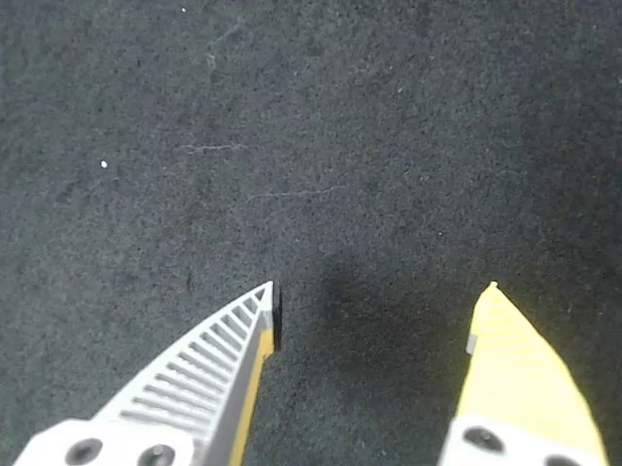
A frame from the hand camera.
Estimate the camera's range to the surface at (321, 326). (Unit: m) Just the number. 0.145
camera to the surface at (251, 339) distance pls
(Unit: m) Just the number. 0.102
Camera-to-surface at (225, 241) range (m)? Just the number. 0.147
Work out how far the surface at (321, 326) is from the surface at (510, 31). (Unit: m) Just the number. 0.114
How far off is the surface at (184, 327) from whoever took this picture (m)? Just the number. 0.148
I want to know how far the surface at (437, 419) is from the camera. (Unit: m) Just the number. 0.142
